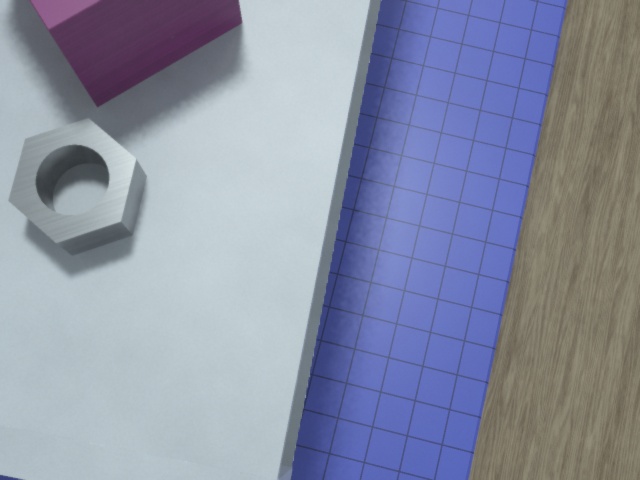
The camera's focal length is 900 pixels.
**How far would I have to move to get from the nut seen at x=60, y=158 to the surface at x=332, y=230 in a straight line?
A. 37.8 centimetres
B. 23.1 centimetres**
B.

**depth from camera for the nut seen at x=60, y=158
A. 55.3 centimetres
B. 31.0 centimetres**
B.

**whether the surface at x=341, y=197 is farther from the viewer than the surface at x=144, y=26
A. No
B. Yes**
B.

**Let me know the depth of the surface at x=332, y=230.
A. 19.5 centimetres
B. 51.9 centimetres
C. 12.0 centimetres
D. 31.8 centimetres**
B.

**From this vantage point, how far off is the surface at x=516, y=317?
A. 490.5 centimetres
B. 199.4 centimetres
C. 127.2 centimetres
D. 312.8 centimetres**
C.

**I'd like the distance from the camera to the surface at x=235, y=407.
A. 47.5 centimetres
B. 30.4 centimetres
C. 19.4 centimetres
D. 74.3 centimetres**
B.

